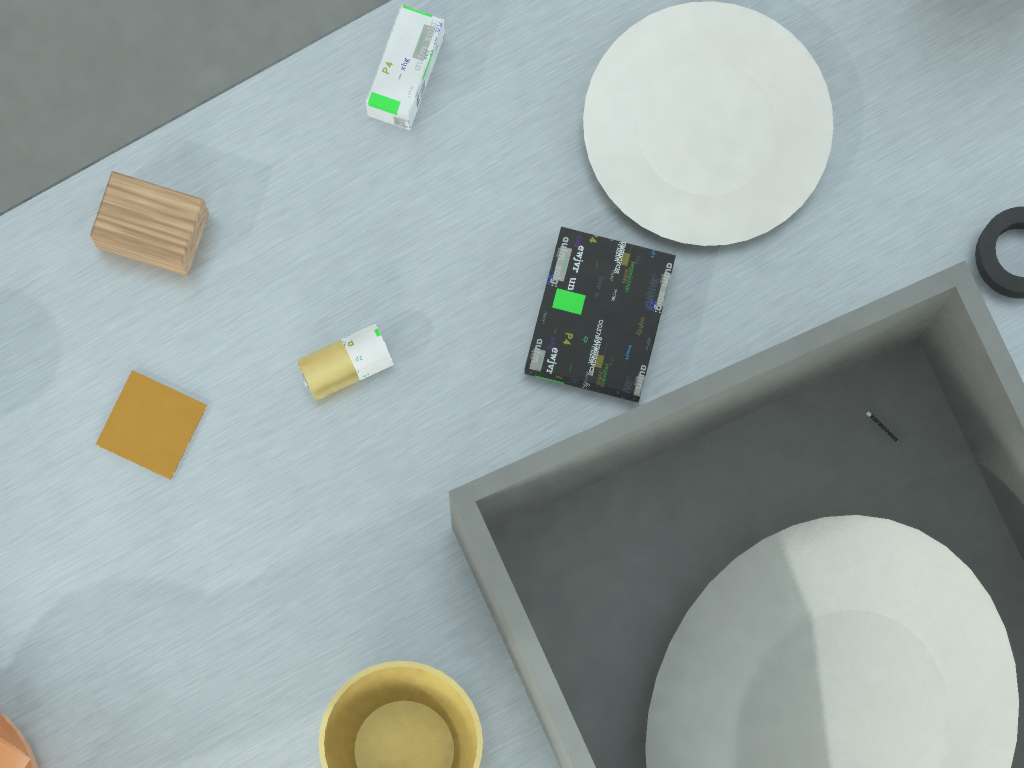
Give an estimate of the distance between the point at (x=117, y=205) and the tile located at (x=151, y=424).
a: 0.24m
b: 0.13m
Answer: b
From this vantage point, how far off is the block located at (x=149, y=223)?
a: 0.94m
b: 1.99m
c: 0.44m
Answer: b
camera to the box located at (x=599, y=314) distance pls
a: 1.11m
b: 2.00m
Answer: b
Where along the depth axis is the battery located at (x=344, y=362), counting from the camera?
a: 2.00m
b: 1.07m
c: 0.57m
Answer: a
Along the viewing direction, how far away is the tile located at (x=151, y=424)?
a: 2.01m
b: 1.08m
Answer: a
